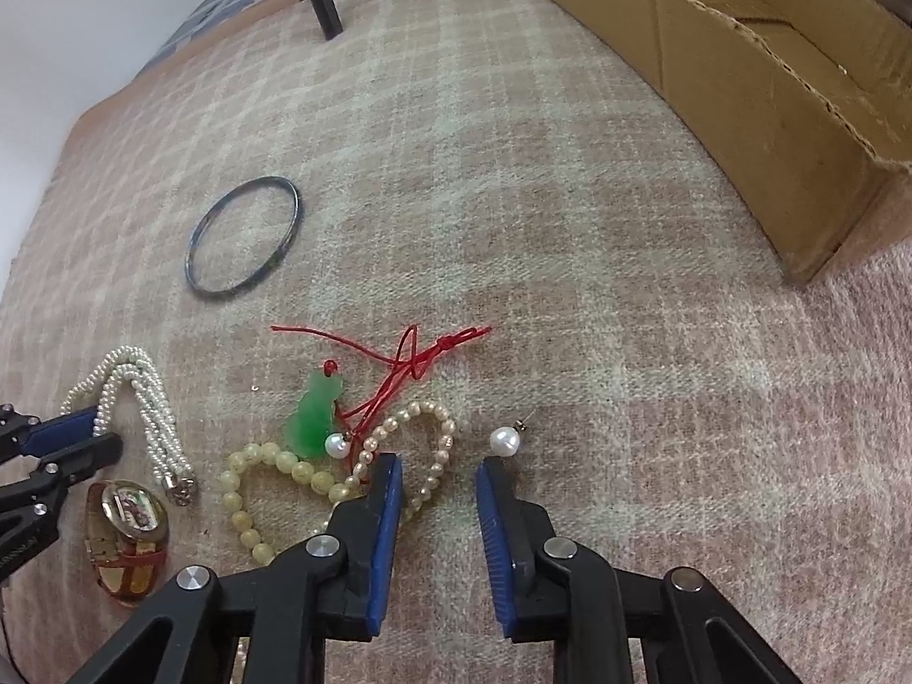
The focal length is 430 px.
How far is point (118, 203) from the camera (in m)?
0.26
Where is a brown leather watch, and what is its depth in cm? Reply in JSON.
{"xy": [126, 518], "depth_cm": 13.3}
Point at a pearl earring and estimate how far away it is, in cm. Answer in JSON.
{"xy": [507, 436], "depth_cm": 11.8}
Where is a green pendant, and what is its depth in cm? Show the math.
Pixel: (311, 424)
Edges: (298, 455), (337, 373)
Span in pixels = √((337 - 298)² + (455 - 373)²) = 91 px
Actual span ≈ 3.1 cm
Distance from the camera = focal length × actual span / span in pixels = 430 × 3.1 / 91 = 14.6 cm
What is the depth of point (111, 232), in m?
0.24
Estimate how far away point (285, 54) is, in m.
0.26
